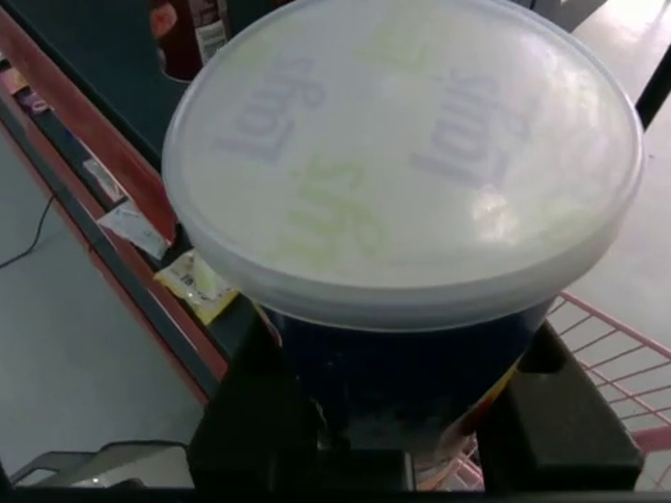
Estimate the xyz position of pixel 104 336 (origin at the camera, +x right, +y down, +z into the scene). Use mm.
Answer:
(-608, 224, 1220)

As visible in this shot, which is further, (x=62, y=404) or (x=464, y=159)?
(x=62, y=404)

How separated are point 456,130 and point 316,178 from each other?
2.0 centimetres

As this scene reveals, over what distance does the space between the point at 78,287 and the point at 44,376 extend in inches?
9.95

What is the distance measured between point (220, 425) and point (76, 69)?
1.359ft

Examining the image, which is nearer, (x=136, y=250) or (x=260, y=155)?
(x=260, y=155)

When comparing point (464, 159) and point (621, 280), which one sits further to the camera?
point (621, 280)

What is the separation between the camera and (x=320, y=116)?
0.065 m

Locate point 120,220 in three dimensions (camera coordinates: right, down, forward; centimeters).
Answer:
(-35.5, -5.2, 76.9)

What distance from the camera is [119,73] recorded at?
0.385m

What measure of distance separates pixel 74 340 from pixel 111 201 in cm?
57.5

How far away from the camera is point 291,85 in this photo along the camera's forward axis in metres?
0.068

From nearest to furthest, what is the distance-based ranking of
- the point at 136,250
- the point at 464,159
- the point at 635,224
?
the point at 464,159 < the point at 136,250 < the point at 635,224

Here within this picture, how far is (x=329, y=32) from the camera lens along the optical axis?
0.073 meters

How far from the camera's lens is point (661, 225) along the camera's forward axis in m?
1.534

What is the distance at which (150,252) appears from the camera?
2.477 feet

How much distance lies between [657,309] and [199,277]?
1388 millimetres

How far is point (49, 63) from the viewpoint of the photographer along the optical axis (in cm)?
40.9

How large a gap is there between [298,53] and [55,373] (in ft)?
4.435

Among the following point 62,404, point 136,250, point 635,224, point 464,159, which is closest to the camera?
point 464,159

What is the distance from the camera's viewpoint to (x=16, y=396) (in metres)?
1.147

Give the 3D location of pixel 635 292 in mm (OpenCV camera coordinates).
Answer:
(955, 132, 1410)

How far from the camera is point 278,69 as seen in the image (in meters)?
0.070
